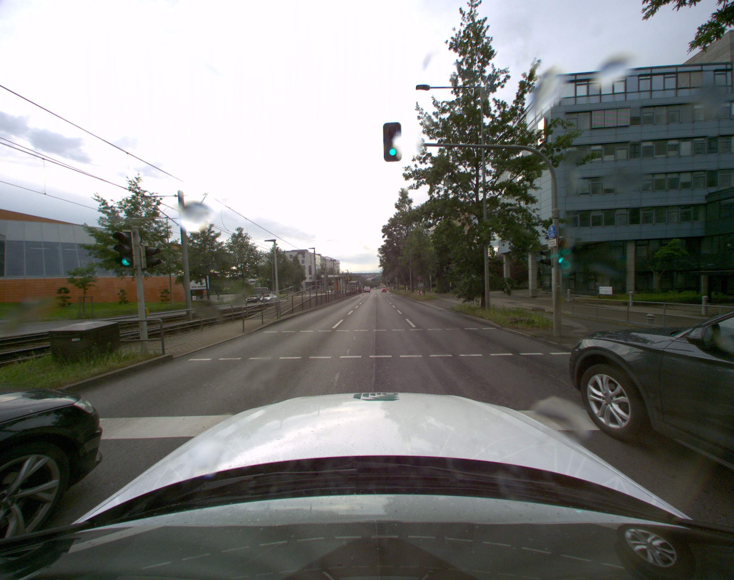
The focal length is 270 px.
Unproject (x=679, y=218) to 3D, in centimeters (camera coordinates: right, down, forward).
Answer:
(3190, -714, 2852)

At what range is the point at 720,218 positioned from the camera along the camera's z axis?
2726 centimetres

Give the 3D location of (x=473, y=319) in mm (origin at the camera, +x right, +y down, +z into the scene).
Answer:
(4974, 1474, 13447)

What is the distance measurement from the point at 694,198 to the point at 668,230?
4029 mm

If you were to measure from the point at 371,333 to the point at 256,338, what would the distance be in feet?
12.6

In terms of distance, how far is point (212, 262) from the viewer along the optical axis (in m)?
41.0

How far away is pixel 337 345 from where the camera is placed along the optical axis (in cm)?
770

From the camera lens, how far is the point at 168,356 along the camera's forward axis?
20.6ft

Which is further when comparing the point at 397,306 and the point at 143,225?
the point at 143,225

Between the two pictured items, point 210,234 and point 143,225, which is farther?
point 210,234

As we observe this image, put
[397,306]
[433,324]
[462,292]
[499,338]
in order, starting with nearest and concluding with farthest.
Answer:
[499,338]
[433,324]
[462,292]
[397,306]

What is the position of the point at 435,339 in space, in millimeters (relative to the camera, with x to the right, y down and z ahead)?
(1919, 1527, 8344)

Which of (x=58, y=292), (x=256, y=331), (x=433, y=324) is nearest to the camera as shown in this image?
(x=256, y=331)

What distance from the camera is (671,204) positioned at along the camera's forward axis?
28315 millimetres

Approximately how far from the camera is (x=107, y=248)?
85.4ft

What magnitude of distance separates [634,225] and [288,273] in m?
72.4

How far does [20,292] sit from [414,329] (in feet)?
163

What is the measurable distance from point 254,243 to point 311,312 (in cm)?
4038

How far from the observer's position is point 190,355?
22.0 ft

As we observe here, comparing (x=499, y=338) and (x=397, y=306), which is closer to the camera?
(x=499, y=338)

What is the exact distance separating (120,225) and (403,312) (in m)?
29.2

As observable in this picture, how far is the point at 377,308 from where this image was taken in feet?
71.2

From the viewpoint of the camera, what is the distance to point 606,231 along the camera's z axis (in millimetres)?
28939
